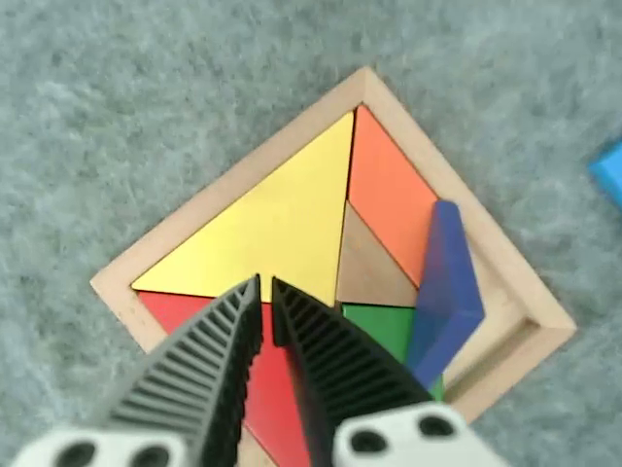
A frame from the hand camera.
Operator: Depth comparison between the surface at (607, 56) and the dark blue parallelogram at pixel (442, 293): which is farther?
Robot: That would be the surface at (607, 56).
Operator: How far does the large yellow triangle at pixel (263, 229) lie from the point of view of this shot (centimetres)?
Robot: Its depth is about 14.3 cm.
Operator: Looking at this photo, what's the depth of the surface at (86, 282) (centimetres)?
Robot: About 15.0 cm from the camera.
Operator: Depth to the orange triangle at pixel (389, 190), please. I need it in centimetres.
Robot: It's 14.5 cm away.
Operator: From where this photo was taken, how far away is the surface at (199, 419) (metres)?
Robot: Maybe 0.077 m.
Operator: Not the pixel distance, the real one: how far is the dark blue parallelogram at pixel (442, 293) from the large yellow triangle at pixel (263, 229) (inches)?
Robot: They're about 2.3 in apart.
